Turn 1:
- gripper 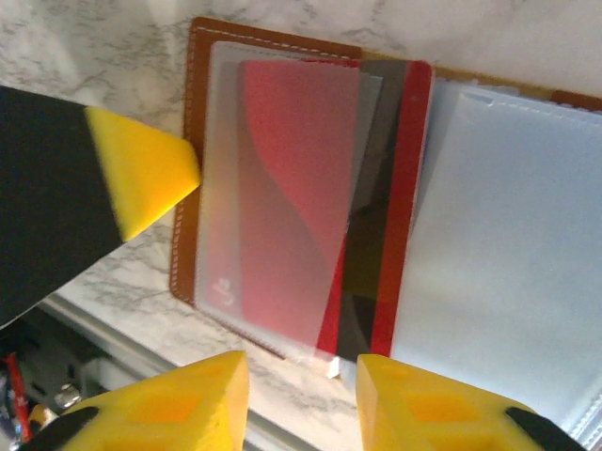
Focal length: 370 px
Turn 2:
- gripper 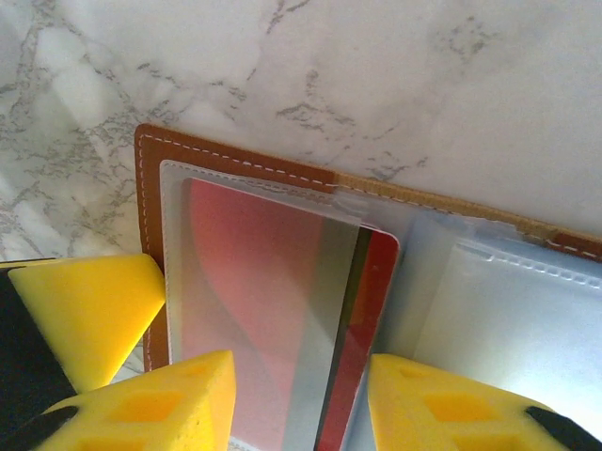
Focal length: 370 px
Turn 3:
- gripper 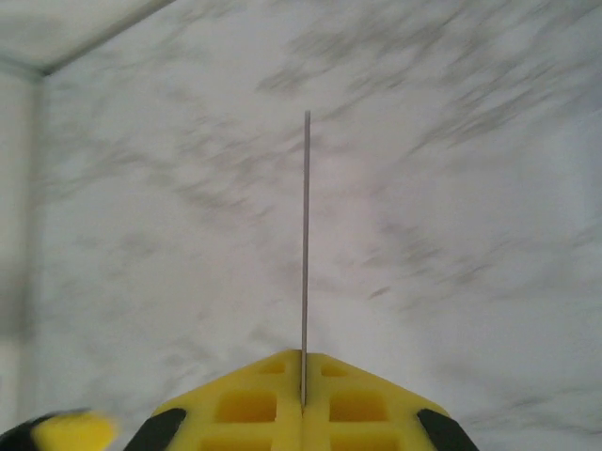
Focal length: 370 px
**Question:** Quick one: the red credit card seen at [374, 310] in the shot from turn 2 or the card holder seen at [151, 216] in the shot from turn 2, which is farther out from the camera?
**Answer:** the card holder

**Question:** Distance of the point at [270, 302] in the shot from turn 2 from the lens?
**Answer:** 99 millimeters, roughly.

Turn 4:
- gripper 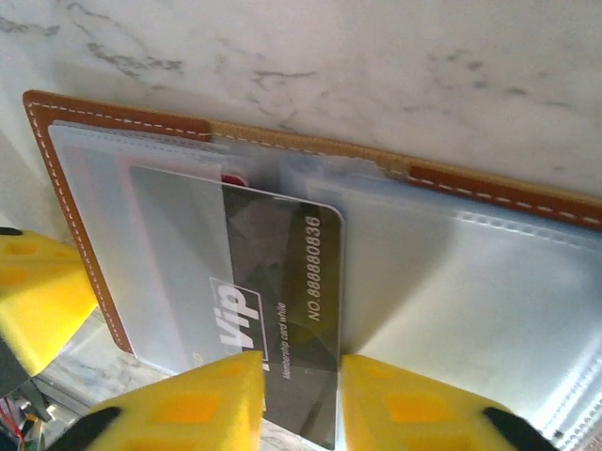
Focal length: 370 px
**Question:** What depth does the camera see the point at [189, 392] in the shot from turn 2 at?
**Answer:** The point at [189, 392] in the shot from turn 2 sits about 69 millimeters away.

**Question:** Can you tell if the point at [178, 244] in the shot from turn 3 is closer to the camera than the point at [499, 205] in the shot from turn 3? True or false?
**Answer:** False

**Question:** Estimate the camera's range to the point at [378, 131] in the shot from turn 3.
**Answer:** 334 millimeters or so.

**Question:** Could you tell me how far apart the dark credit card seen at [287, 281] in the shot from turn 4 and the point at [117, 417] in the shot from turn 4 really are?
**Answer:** About 41 millimeters.

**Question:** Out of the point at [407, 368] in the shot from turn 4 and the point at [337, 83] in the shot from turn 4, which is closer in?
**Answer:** Closer: the point at [337, 83] in the shot from turn 4

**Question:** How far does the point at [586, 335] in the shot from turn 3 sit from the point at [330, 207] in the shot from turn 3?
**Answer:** It comes to 217 millimeters.

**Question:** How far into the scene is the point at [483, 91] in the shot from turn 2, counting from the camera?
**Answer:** It's 69 millimeters away.

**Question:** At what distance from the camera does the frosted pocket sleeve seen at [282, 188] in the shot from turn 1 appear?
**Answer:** It's about 112 millimeters away.

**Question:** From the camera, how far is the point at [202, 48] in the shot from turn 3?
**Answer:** Somewhere near 473 millimeters.

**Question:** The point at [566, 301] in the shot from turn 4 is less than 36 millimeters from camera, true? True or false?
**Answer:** False

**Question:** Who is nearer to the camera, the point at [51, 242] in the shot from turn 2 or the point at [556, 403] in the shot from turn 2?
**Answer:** The point at [556, 403] in the shot from turn 2 sits closer.

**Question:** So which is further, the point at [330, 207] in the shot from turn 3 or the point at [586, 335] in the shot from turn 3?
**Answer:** I think the point at [330, 207] in the shot from turn 3.

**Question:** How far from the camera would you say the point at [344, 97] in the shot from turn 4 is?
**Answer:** Estimated at 67 millimeters.

